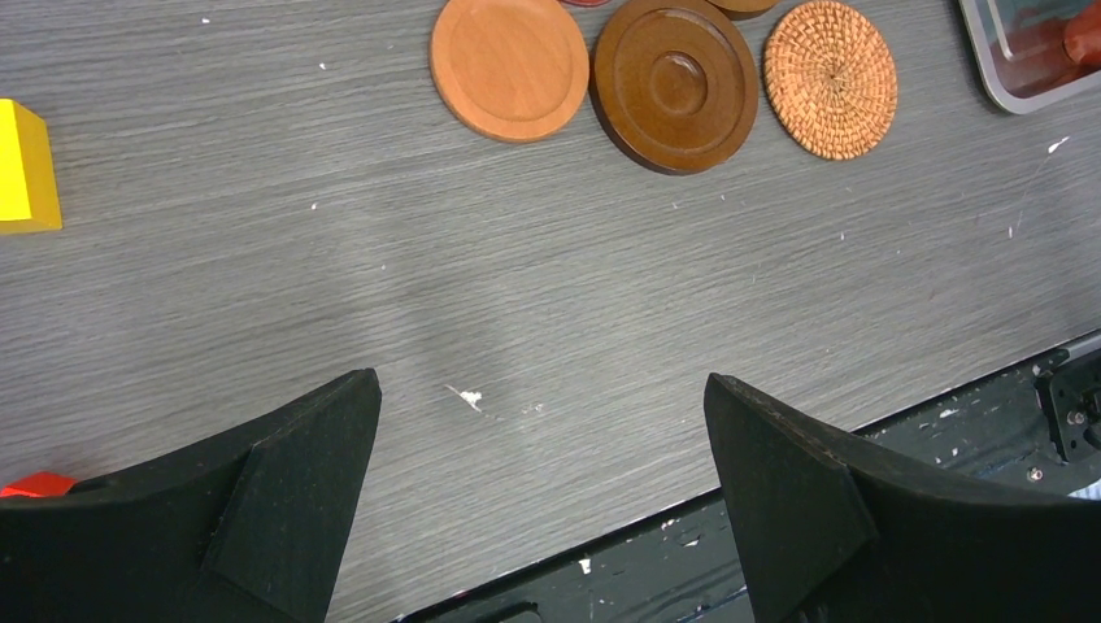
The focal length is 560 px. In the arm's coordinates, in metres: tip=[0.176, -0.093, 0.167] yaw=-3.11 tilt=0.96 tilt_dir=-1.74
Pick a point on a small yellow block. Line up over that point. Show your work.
Small yellow block: pixel (29, 187)
Spot straight below the gripper: (460, 361)
Gap right in the image ~ -0.183 m
Gap up in the image ~ 0.075 m
Image right, in the arm's axes = (cos(yaw), sin(yaw)) = (cos(-3.11), sin(-3.11)) = (-1.000, -0.032)
Image up, in the arm's axes = (-sin(yaw), cos(yaw)) = (0.032, -1.000)
Move = gap right * image right + gap up * image up = -0.183 * (-1.000, -0.032) + 0.075 * (0.032, -1.000) = (0.185, -0.069) m
New position = tip + move = (0.176, -0.093) + (0.185, -0.069) = (0.361, -0.162) m
Distance to move = sqrt(0.185**2 + (-0.069)**2) = 0.197 m
Lined up to begin with (within 0.02 m)? 0.197 >= 0.02, so no
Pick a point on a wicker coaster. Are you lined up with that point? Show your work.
Wicker coaster: pixel (831, 81)
Spot straight below the gripper: (460, 361)
Gap right in the image ~ 0.245 m
Gap up in the image ~ 0.185 m
Image right, in the arm's axes = (cos(yaw), sin(yaw)) = (cos(-3.11), sin(-3.11)) = (-1.000, -0.032)
Image up, in the arm's axes = (-sin(yaw), cos(yaw)) = (0.032, -1.000)
Move = gap right * image right + gap up * image up = 0.245 * (-1.000, -0.032) + 0.185 * (0.032, -1.000) = (-0.239, -0.193) m
New position = tip + move = (0.176, -0.093) + (-0.239, -0.193) = (-0.063, -0.286) m
Distance to move = sqrt((-0.239)**2 + (-0.193)**2) = 0.307 m
Lined up (within 0.02 m)? 0.307 >= 0.02, so no
